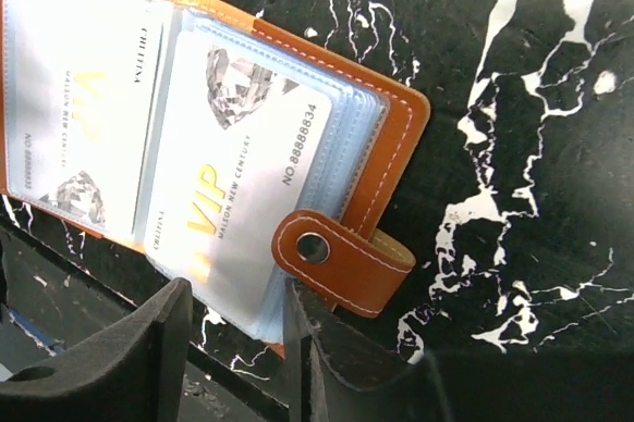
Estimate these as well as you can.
the light blue VIP card at pixel [269, 122] distance from fingertips:
53 mm.
the card holder at pixel [256, 168] approach depth from fingertips:
22 mm.
the card holder at pixel [256, 168] lateral displacement from the fingertips:
7 mm right.
